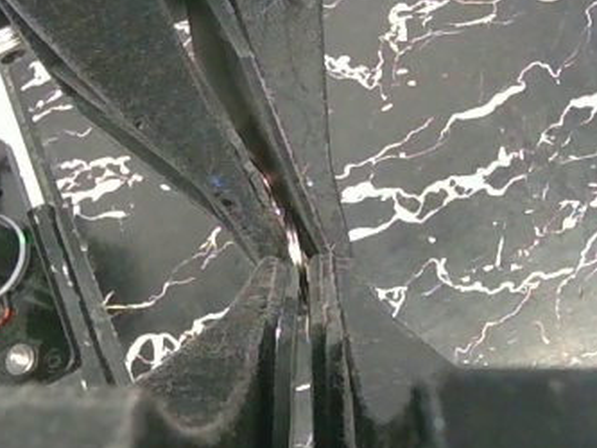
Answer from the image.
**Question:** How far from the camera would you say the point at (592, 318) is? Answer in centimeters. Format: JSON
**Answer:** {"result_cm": 39.6}

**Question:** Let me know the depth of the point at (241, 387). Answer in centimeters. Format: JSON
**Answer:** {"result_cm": 7.8}

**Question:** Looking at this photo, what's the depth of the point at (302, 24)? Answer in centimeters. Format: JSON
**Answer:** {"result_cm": 12.5}

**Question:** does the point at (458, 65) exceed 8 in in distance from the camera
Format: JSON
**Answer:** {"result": true}

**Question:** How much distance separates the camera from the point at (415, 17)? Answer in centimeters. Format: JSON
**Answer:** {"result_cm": 48.8}

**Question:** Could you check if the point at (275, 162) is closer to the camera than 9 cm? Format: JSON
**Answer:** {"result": false}

